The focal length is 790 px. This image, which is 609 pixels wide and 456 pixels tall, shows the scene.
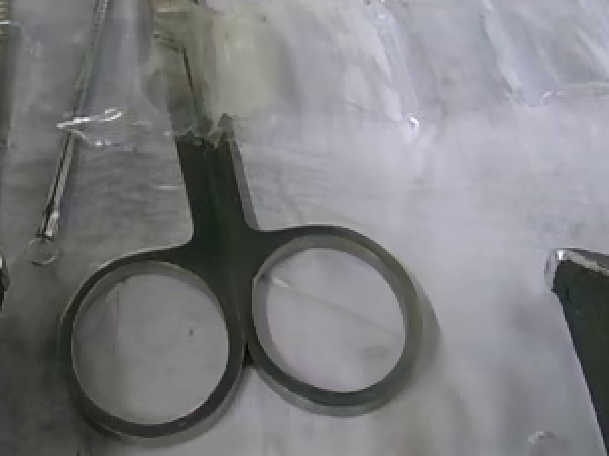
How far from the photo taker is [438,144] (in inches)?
4.81

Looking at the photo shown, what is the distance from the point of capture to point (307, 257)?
108 mm

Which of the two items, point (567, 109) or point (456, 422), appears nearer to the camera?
point (456, 422)

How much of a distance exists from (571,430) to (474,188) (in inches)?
1.52

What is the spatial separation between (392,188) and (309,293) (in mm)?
22

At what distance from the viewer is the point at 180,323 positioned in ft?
0.327

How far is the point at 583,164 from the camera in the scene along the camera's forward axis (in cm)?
12.1

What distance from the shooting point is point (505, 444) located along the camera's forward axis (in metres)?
0.091

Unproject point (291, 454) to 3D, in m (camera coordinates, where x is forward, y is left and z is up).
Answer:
(0.090, 0.002, -0.026)

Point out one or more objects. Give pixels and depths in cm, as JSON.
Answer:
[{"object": "scissors", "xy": [234, 277], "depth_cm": 10.4}]

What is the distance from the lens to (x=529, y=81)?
13.1cm

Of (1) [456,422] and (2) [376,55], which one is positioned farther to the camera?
(2) [376,55]

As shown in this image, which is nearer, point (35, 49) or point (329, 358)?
point (329, 358)

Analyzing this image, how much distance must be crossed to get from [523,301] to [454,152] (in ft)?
0.090

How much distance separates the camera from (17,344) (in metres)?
0.095

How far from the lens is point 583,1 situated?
0.146 metres

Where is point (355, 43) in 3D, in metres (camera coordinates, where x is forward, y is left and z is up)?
(0.134, -0.008, 0.031)

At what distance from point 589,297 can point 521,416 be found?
2.0 cm
